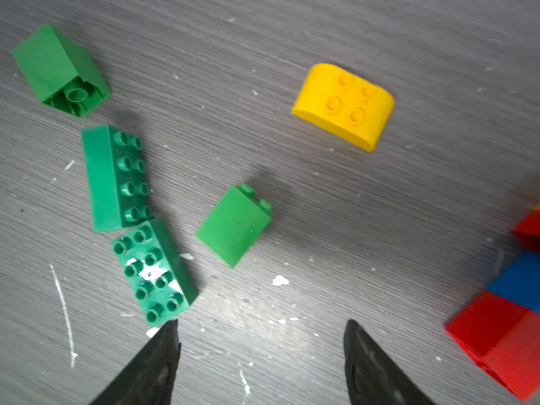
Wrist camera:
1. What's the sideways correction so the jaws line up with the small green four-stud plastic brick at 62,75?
left: 131 mm
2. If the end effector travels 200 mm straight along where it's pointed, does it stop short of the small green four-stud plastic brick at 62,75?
no
